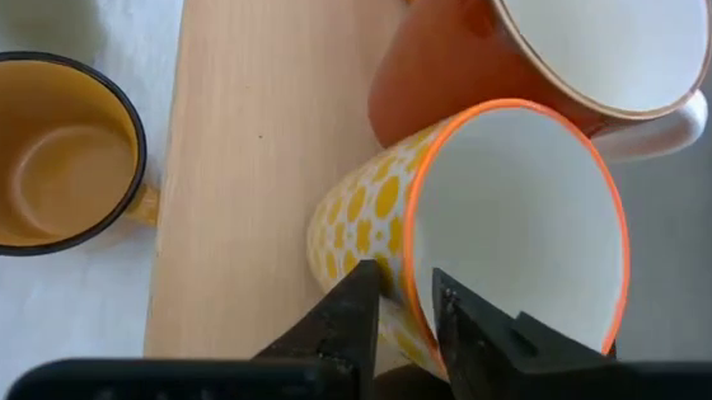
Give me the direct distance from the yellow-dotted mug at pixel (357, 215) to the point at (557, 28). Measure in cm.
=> 7.5
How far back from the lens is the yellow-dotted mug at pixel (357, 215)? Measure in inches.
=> 4.8
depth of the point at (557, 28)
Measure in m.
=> 0.111
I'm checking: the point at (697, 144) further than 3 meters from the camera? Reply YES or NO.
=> NO
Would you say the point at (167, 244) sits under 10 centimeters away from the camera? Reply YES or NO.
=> NO
